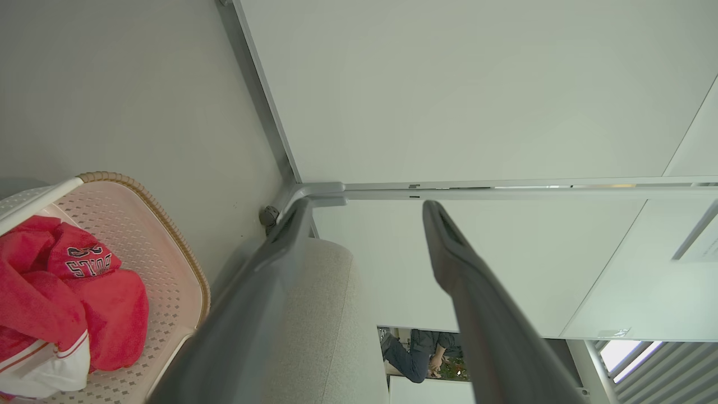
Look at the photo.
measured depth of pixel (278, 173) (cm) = 99
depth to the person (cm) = 252
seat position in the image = (325, 314)
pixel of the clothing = (67, 291)
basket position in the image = (174, 269)
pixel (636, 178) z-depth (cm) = 80
